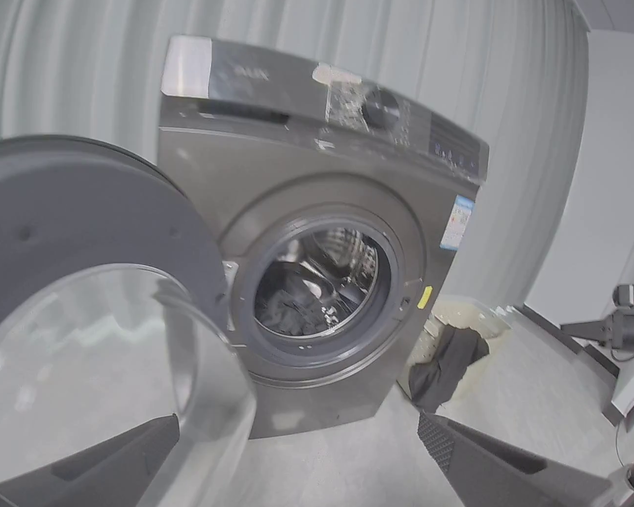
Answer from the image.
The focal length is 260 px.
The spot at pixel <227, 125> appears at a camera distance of 30.7 cm.
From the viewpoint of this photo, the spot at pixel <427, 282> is 55.6 cm away.
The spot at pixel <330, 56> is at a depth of 79.5 cm.
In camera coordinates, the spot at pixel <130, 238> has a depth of 16.5 cm.
